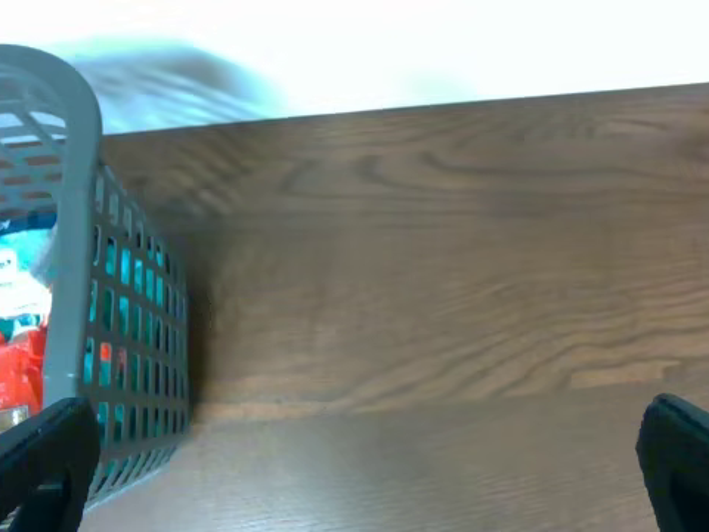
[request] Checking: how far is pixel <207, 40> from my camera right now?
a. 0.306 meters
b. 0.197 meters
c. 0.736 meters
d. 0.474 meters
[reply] d. 0.474 meters
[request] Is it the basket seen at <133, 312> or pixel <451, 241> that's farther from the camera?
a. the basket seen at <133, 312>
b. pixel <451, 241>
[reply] b. pixel <451, 241>
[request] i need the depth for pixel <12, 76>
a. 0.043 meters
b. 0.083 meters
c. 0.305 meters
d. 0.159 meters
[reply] c. 0.305 meters
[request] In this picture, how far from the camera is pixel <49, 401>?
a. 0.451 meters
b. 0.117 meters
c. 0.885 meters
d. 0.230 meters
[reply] d. 0.230 meters
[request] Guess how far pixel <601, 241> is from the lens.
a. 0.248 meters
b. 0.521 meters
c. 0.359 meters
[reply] b. 0.521 meters
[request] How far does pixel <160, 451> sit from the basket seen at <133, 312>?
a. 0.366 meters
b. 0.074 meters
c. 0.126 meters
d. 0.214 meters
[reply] c. 0.126 meters
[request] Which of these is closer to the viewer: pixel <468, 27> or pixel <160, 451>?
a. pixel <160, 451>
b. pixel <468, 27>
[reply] a. pixel <160, 451>
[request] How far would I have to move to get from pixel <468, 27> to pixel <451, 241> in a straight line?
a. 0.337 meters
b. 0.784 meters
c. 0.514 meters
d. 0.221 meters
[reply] d. 0.221 meters
